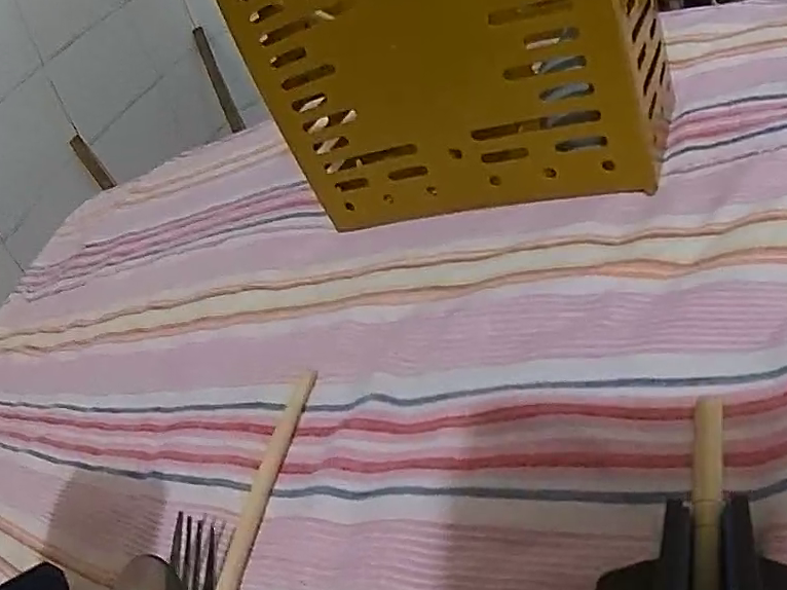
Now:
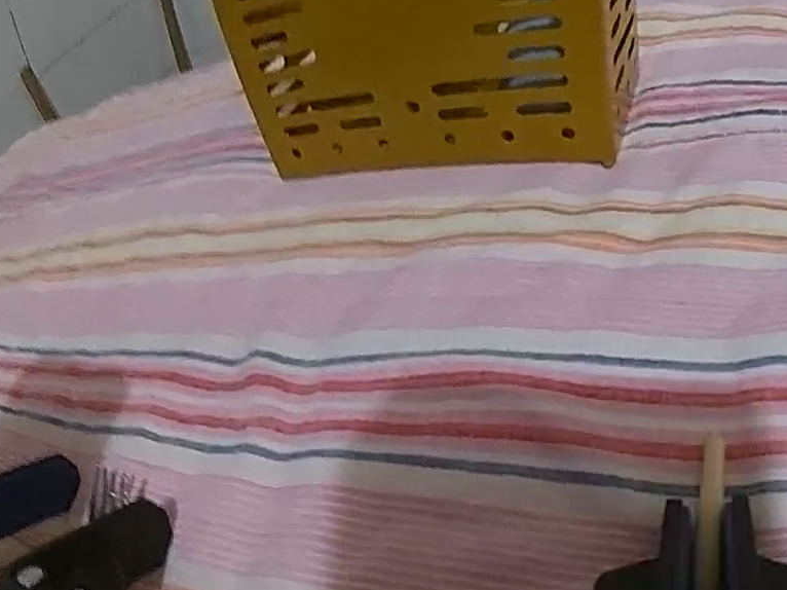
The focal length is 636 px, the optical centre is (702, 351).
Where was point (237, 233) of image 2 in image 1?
[299, 286]
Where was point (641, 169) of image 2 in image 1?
[682, 193]
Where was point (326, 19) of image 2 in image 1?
[360, 78]
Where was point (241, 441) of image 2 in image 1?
[314, 484]
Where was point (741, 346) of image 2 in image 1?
[782, 361]
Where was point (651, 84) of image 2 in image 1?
[687, 108]
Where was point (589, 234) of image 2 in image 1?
[633, 263]
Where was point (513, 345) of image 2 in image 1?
[565, 376]
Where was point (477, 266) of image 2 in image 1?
[528, 303]
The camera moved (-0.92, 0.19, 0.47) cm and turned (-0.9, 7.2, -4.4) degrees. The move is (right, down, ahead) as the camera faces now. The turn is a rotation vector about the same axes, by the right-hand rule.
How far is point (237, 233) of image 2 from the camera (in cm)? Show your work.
In image 1: (299, 286)
Lens distortion: too large to triangulate
Estimated depth ≈ 19.2 cm
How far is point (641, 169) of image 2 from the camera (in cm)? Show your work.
In image 1: (682, 193)
Lens distortion: small
Corrected for the turn = (682, 193) rotated by (0.9, -7.2, 4.4) degrees = (614, 176)
Parallax in x = 614 - 641 = -27 px
Pixels from centre = 614 - 702 = -88 px
Depth = (focal length * move right - pixels from centre * move ahead) / parallax = (636 * (-0.92) - (-88) * 0.47) / (-27) = (-585.12 - (-41.36)) / (-27) = -543.76 / (-27) = 20.1 cm
